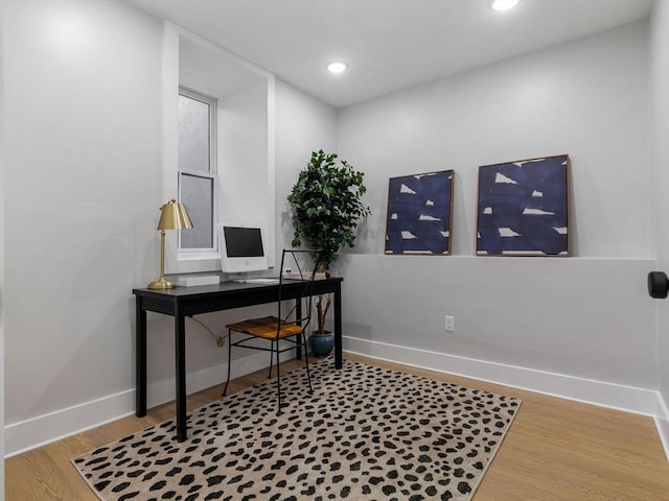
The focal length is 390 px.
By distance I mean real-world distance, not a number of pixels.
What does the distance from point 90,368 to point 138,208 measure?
972 millimetres

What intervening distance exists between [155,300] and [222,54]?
1857 millimetres

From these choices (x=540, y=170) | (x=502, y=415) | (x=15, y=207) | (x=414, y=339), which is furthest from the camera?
(x=414, y=339)

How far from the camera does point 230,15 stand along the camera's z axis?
245cm

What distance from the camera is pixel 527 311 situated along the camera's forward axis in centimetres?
275

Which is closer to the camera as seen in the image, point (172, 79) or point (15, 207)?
point (15, 207)

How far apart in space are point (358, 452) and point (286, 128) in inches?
104

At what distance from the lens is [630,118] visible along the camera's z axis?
250cm

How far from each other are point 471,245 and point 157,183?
2373 mm

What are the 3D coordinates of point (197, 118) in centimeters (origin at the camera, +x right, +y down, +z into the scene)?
(-119, -115, 334)

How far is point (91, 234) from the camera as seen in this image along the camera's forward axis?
2189 mm

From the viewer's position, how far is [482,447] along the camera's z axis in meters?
1.95

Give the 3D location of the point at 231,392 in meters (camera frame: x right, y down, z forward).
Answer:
(-0.71, 0.99, 2.67)

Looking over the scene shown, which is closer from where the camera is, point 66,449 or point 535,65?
point 66,449

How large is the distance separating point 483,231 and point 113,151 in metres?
2.60

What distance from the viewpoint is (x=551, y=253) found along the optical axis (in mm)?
2674

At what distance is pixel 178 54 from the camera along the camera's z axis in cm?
261

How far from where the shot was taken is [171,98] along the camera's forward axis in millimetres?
2533

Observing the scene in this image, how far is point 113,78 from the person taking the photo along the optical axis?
2.28 meters

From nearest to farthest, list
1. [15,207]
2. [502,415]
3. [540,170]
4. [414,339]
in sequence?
[15,207]
[502,415]
[540,170]
[414,339]

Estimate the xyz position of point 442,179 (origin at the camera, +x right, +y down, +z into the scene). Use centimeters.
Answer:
(91, -60, 324)

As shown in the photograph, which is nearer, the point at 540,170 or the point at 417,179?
the point at 540,170

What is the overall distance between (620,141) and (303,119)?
2473 mm
